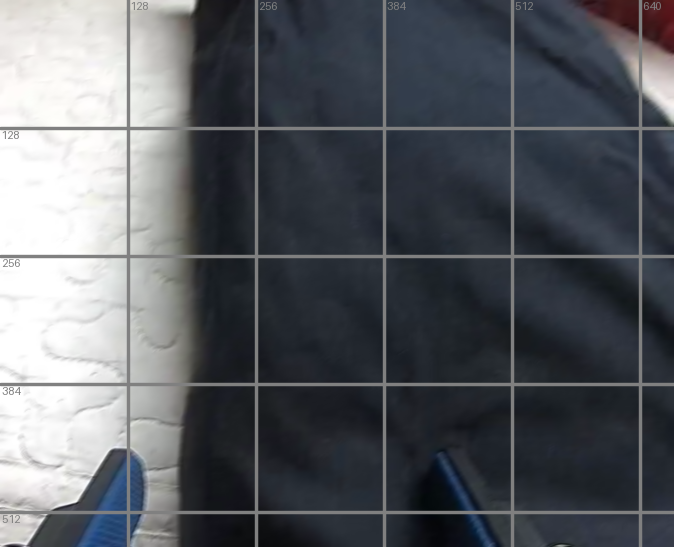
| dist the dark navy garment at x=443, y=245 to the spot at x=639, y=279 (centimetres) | 7.3 |
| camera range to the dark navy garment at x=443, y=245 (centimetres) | 13.6 |
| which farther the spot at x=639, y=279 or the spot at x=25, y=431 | spot at x=639, y=279 |
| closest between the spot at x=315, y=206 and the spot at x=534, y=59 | spot at x=315, y=206 |
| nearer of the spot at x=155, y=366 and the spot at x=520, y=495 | spot at x=520, y=495 |
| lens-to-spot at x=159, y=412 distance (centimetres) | 13.7 |
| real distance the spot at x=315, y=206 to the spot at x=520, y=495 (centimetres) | 9.2 |
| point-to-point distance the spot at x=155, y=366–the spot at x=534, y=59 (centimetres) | 18.3 |
